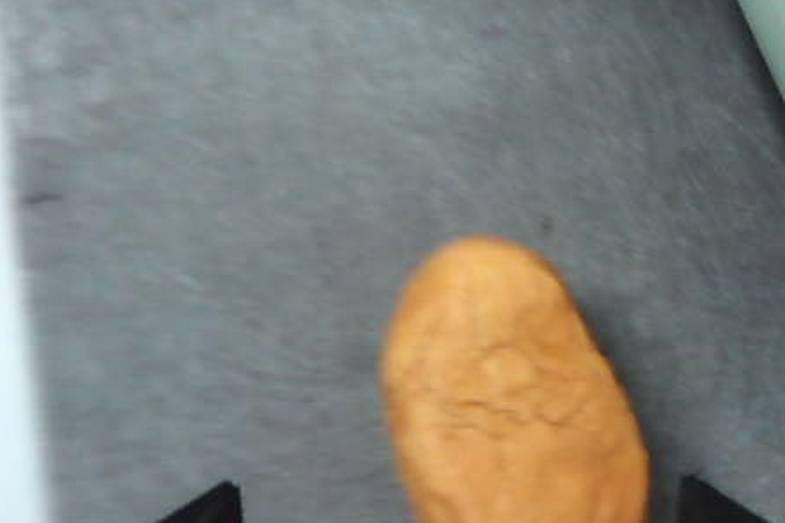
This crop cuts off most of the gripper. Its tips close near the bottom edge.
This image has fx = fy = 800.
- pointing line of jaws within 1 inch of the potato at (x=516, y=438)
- Yes.
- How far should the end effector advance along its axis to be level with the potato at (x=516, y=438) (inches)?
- 1.4 inches.
